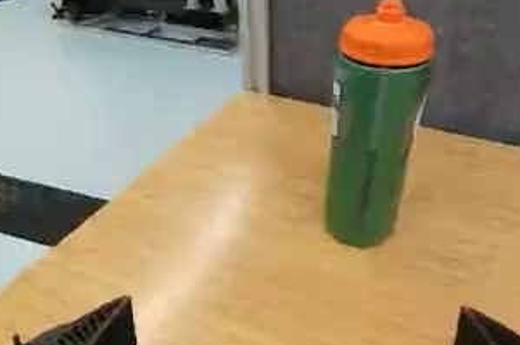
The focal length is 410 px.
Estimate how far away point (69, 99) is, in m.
2.13
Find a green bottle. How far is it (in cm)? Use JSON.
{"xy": [384, 66], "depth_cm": 29.8}
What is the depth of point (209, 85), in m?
2.26
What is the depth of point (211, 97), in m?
2.16
